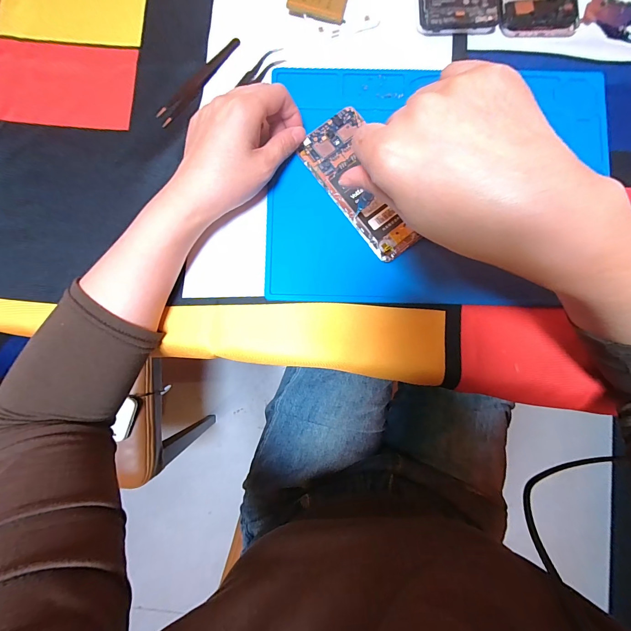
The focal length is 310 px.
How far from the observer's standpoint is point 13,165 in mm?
300

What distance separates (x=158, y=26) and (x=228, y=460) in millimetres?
1070

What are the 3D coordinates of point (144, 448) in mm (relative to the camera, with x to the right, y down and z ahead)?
(-323, 251, 585)

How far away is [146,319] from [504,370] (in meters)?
0.317

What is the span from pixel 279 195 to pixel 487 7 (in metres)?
0.271

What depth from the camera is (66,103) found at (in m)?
0.305

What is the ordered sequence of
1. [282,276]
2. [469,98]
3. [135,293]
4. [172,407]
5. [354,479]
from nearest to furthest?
[469,98]
[135,293]
[282,276]
[354,479]
[172,407]

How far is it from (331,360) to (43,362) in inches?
8.89

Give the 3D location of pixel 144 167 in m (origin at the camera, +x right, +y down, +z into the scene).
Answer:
(-0.165, -0.142, 0.298)

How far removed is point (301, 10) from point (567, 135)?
0.291m

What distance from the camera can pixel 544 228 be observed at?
5.44 inches

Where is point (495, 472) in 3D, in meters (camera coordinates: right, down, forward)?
(0.257, 0.225, 0.443)

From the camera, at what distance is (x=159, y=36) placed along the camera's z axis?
0.309m

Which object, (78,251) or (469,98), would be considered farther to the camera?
(78,251)

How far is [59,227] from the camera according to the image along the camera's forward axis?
11.61 inches

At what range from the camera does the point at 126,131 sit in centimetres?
30.4

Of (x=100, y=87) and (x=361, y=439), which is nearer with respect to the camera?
(x=100, y=87)

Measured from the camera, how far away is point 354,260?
0.291 meters

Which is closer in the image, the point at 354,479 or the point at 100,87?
the point at 100,87

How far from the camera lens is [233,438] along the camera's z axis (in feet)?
3.396

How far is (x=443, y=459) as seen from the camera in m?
0.432

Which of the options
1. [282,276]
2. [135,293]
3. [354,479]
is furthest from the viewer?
[354,479]

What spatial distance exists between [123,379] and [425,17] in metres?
0.439
